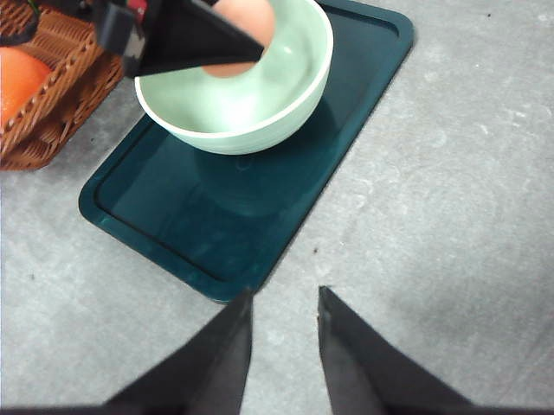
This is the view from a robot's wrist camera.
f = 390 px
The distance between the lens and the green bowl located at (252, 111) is 30.0 cm.
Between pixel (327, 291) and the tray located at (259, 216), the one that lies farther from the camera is the tray located at (259, 216).
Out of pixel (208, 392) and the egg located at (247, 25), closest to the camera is pixel (208, 392).
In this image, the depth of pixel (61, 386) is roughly 24.6 cm.
